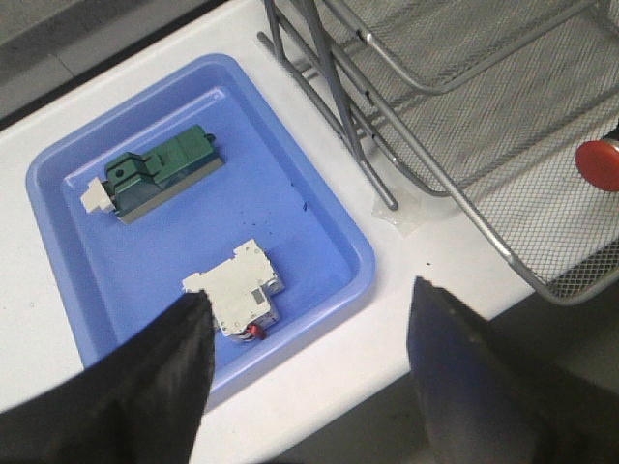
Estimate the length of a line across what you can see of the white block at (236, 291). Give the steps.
Actual span ≈ 6.3 cm
Edges: (220, 264), (256, 325)
Span in pixels = sqrt((256 - 220)^2 + (325 - 264)^2) = 71 px
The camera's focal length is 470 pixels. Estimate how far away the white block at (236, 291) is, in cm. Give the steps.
Distance from the camera = focal length * actual span / span in pixels = 470 * 6.3 / 71 = 41.7 cm
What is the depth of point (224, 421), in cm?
38.7
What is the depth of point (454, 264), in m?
0.411
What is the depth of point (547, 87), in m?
0.453
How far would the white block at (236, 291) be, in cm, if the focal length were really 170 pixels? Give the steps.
Distance from the camera = focal length * actual span / span in pixels = 170 * 6.3 / 71 = 15.1 cm
